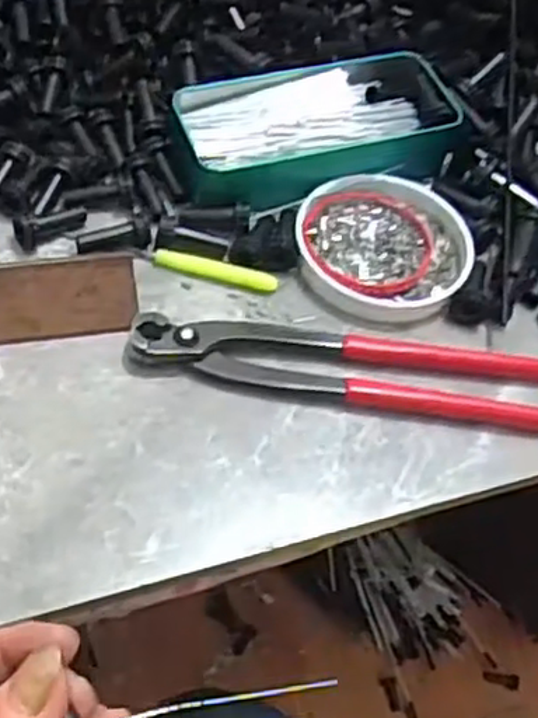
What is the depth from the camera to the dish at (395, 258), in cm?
44.8
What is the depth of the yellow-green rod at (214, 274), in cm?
43.7
